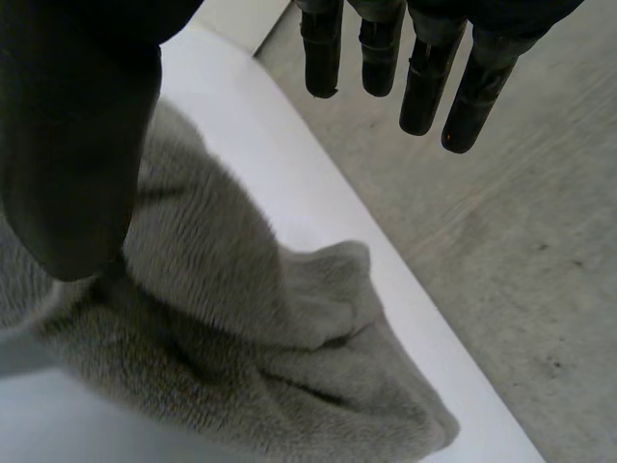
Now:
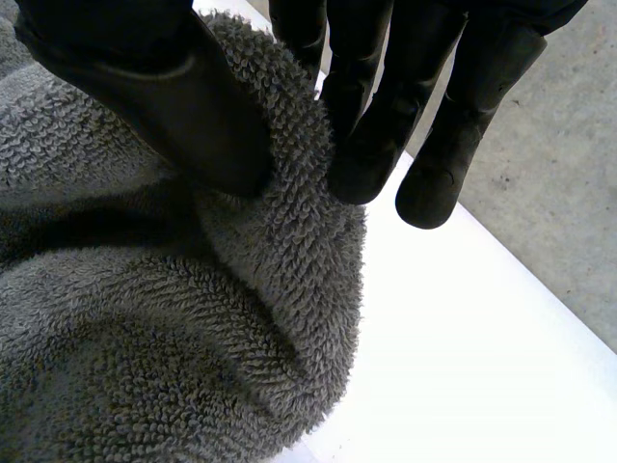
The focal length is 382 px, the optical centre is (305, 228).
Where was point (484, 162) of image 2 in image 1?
[526, 331]
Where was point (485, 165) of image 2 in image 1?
[527, 335]
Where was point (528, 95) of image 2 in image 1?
[596, 258]
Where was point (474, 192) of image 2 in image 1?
[509, 369]
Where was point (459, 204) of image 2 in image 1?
[485, 379]
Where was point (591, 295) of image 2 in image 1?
out of view
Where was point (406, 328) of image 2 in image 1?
out of view
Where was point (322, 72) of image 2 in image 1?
[345, 181]
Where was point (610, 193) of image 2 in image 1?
out of view
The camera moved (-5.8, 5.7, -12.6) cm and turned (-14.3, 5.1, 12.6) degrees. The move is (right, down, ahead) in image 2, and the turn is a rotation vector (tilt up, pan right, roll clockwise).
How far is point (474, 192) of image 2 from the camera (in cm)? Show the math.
Same point in image 1: (509, 369)
Lens distortion: small
With the camera's turn undone = (509, 369) rotated by (14.3, -5.1, -12.6) degrees = (473, 226)
Shift in y = 226 - 192 = 34 px
Pixels from centre = 226 - 228 = -2 px
Depth = (focal length * move down - pixels from centre * move ahead) / shift = (382 * 5.7 - (-2) * (-12.6)) / 34 = (2177.4 - 25.2) / 34 = 2152.2 / 34 = 63.3 cm
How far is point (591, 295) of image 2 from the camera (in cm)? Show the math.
Same point in image 1: out of view, so can't triangulate
Estimated depth: about 56.6 cm
